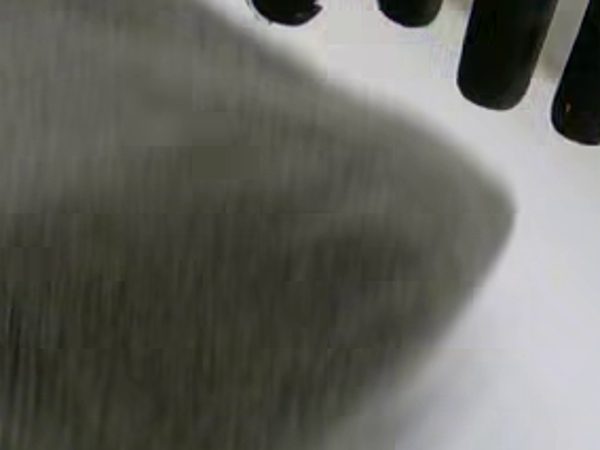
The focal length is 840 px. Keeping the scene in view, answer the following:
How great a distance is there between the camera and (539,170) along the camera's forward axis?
53.9 centimetres

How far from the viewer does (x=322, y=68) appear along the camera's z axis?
1.701 ft

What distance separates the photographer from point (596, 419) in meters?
0.384

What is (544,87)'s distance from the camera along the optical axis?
630 millimetres

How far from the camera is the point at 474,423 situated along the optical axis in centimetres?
35.5

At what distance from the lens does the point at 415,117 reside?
1.717 ft
